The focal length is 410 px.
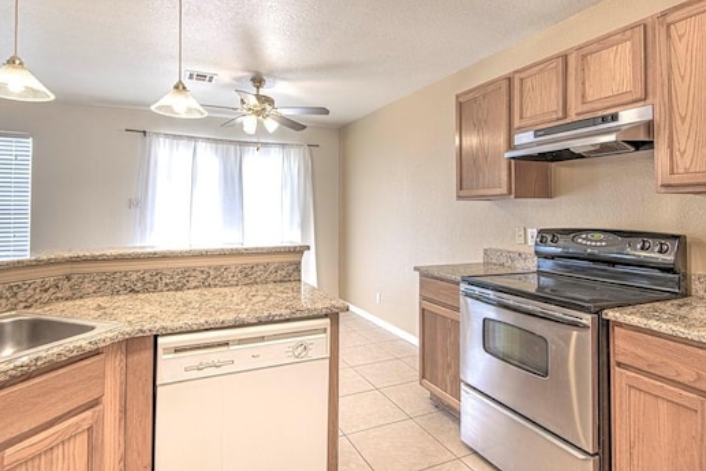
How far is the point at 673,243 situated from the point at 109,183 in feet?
16.6

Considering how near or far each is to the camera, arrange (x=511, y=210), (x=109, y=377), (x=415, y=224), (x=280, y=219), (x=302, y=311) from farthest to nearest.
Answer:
(x=280, y=219) > (x=415, y=224) > (x=511, y=210) > (x=302, y=311) > (x=109, y=377)

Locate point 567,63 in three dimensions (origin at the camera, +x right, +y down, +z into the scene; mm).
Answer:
(1149, -923, 2189)

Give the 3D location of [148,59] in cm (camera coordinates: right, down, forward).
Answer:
(-164, -141, 325)

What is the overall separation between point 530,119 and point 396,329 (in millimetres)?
2752

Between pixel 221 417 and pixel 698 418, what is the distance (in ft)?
5.42

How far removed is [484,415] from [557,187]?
1495 millimetres

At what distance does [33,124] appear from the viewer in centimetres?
429

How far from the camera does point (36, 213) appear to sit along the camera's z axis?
4.30 metres

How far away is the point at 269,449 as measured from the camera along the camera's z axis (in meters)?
1.58

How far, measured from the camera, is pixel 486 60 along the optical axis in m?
3.17

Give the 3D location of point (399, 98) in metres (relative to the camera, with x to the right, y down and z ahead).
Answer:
(0.49, -1.46, 4.35)

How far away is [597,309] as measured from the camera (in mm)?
1638

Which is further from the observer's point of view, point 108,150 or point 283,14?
point 108,150

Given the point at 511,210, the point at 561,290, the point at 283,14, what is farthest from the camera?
the point at 511,210

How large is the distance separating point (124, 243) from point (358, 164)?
296 centimetres

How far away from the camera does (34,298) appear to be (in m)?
1.64

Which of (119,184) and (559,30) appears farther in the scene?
(119,184)

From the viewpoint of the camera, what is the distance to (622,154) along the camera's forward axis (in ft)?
7.38

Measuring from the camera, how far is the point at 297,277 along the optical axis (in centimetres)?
225

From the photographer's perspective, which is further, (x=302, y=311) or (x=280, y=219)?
(x=280, y=219)

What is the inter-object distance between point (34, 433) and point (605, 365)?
1.98 meters

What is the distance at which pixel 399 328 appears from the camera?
4.43 meters
